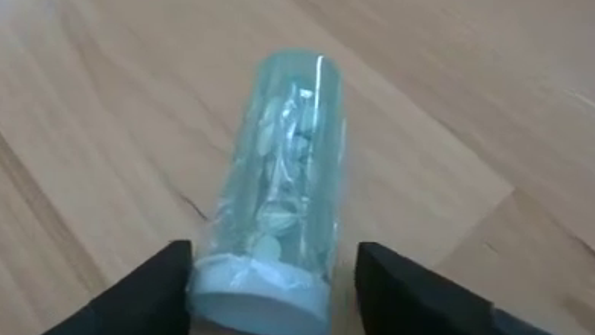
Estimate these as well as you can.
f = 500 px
How far should the fingers shift up or down, in the wrist frame, to be in line with the green medicine bottle, in centimetres? Use signs: + is up. 1.8
